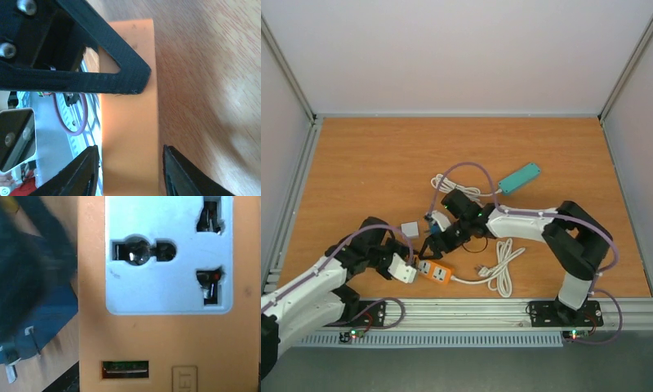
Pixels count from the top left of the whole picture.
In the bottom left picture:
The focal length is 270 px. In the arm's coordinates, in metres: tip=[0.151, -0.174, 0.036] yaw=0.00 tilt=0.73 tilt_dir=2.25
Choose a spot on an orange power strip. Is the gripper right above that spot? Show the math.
Orange power strip: at (168, 340)
Spot straight below the gripper: (171, 375)
Error right in the image ≈ 0.011 m
Error up in the image ≈ 0.015 m
Image right, in the arm's axes = (cos(yaw), sin(yaw)) = (cos(0.00), sin(0.00)) = (1.000, 0.000)
Image up, in the arm's axes = (-sin(yaw), cos(yaw)) = (0.000, 1.000)
Move = error right · image right + error up · image up = 0.011 · (1.000, 0.000) + 0.015 · (0.000, 1.000) = (0.011, 0.015) m
New position = tip + move = (0.151, -0.174) + (0.011, 0.015) = (0.162, -0.159) m
Length of the move = √(0.011² + 0.015²) = 0.019 m
Lined up (within 0.02 m)? 0.019 < 0.02, so yes
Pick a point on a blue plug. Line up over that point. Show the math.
Blue plug: at (34, 323)
Spot straight below the gripper: (171, 375)
Error right in the image ≈ -0.090 m
Error up in the image ≈ 0.014 m
Image right, in the arm's axes = (cos(yaw), sin(yaw)) = (cos(0.00), sin(0.00)) = (1.000, 0.000)
Image up, in the arm's axes = (-sin(yaw), cos(yaw)) = (0.000, 1.000)
Move = error right · image right + error up · image up = -0.090 · (1.000, 0.000) + 0.014 · (0.000, 1.000) = (-0.090, 0.014) m
New position = tip + move = (0.151, -0.174) + (-0.090, 0.014) = (0.061, -0.160) m
Length of the move = √((-0.090)² + 0.014²) = 0.091 m
Lined up before the move (within 0.02 m)? 0.091 ≥ 0.02, so no
